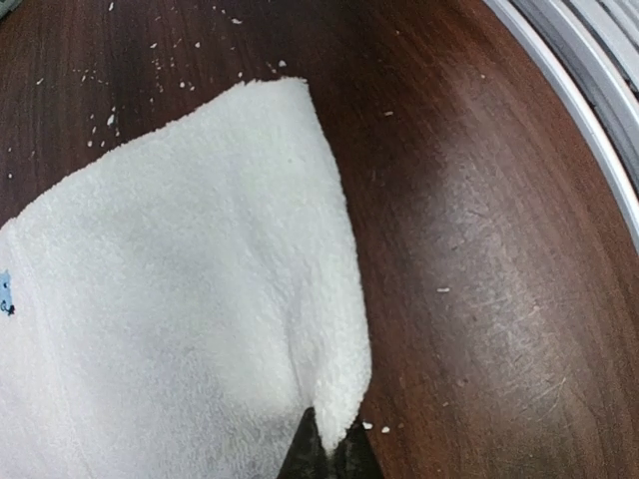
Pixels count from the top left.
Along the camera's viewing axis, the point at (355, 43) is 0.12 m out.
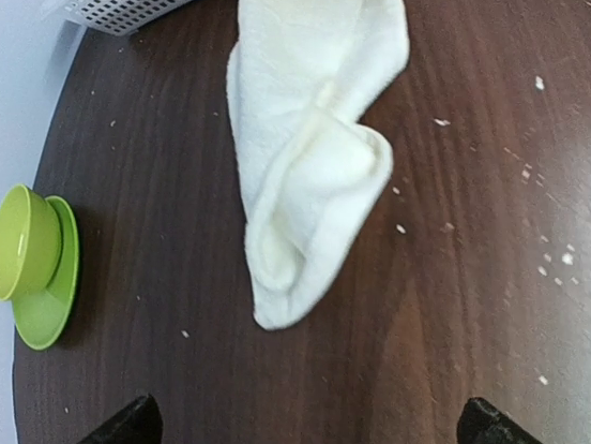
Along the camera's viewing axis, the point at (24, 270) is 0.24 m out.
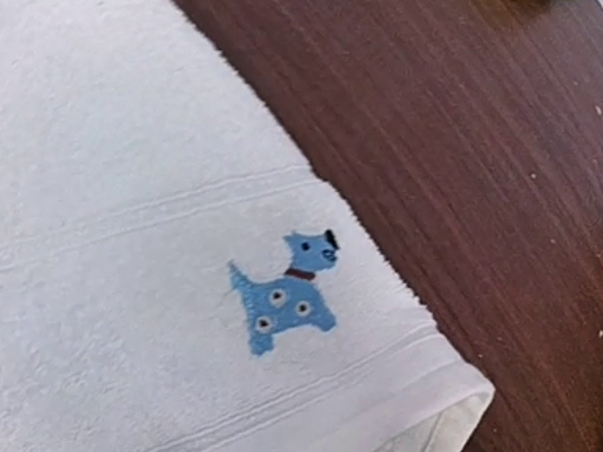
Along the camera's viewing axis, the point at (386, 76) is 0.24 m out.
